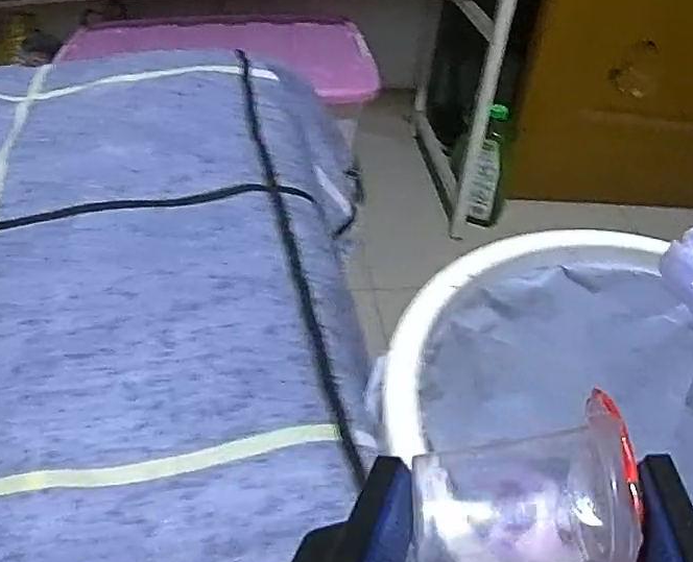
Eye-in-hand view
1. Judge whether the pink-lidded box at pixel column 306, row 52 lies more than 2000 mm away from the camera. Answer in JSON.
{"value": false}
2. Estimate the real-world distance between the blue checked cloth at pixel column 110, row 319 and the surface at column 446, row 249. Measure in millimetres. Roughly is fine. Answer in JSON.
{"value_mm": 963}
3. What's the depth of the white trash bin at pixel column 423, row 319 in this frame, in millimetres? Roughly is fine. Answer in JSON.
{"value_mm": 262}
4. Which one is less deep in the scene, the surface at column 598, row 50 or the blue checked cloth at pixel column 110, row 319? Answer in JSON.
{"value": "blue checked cloth at pixel column 110, row 319"}
5. Find the depth of the surface at column 138, row 559. Measure in millimetres. Roughly is fine. Answer in JSON.
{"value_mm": 177}
6. how much farther is the surface at column 446, row 249 compared to the surface at column 552, row 338
Measure in millimetres. Roughly is fine. Answer in JSON.
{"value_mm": 840}
7. distance camera the surface at column 517, row 457
Measure in millimetres. Roughly is fine. Answer in JSON.
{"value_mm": 113}
